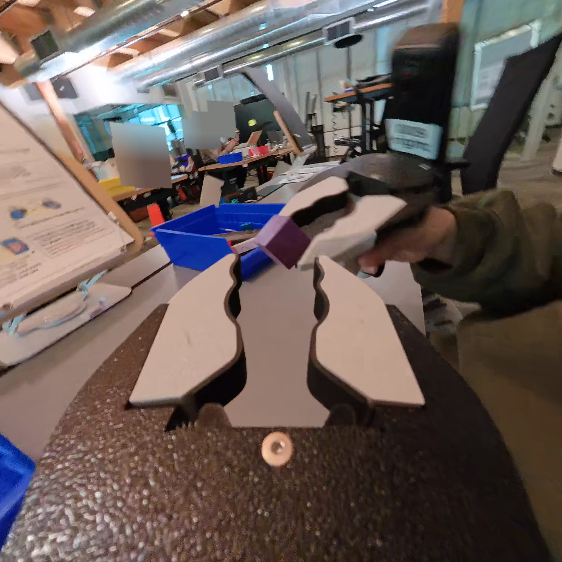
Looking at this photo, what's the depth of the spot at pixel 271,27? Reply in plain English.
The z-distance from the camera to the spot at pixel 271,27 is 487.1 cm.
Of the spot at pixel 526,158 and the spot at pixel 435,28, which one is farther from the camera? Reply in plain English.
Of the spot at pixel 435,28 and the spot at pixel 526,158, the one with the larger depth is the spot at pixel 526,158.
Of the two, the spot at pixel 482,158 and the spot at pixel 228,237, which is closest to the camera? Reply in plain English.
Between the spot at pixel 228,237 and the spot at pixel 482,158, the nearer to the camera turns out to be the spot at pixel 228,237.
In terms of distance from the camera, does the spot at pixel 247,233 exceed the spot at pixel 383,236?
Yes
